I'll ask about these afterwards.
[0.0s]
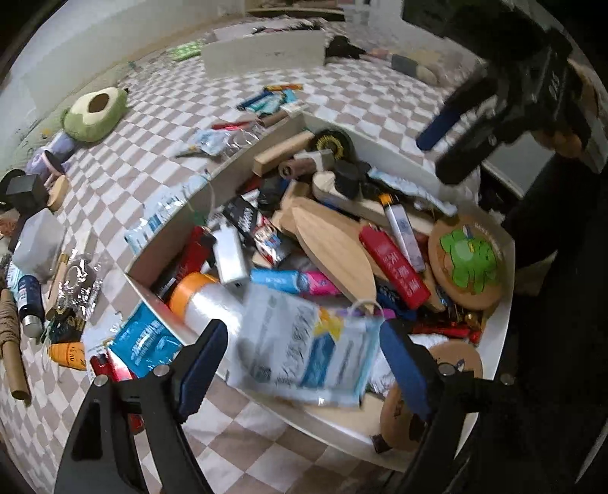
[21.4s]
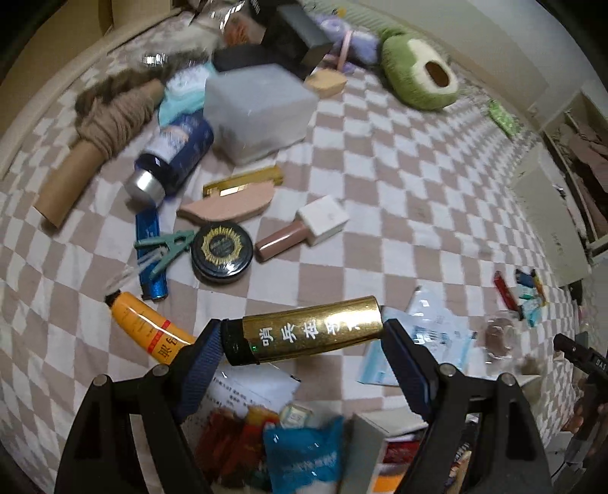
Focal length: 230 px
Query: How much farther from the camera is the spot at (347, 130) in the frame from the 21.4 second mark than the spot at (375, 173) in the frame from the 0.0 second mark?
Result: 71 millimetres
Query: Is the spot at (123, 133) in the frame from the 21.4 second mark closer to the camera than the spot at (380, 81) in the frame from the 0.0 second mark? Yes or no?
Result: yes
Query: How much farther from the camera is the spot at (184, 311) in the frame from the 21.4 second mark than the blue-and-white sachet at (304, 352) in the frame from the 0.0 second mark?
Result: 22 millimetres
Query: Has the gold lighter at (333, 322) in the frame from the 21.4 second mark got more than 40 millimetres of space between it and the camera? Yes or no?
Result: yes
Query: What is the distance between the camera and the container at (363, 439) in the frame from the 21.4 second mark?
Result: ~127 millimetres
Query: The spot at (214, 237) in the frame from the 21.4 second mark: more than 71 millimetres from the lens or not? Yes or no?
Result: yes
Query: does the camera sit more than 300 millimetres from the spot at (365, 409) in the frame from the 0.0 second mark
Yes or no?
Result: no
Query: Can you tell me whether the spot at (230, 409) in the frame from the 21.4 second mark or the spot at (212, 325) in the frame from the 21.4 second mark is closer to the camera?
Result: the spot at (212, 325) in the frame from the 21.4 second mark
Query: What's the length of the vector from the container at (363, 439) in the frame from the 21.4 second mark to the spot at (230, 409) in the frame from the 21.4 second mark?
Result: ~98 millimetres
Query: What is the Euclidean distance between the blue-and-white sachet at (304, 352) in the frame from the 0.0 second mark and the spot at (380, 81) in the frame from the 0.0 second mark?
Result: ~596 millimetres
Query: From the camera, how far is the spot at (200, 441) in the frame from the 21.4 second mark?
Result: ~111 millimetres
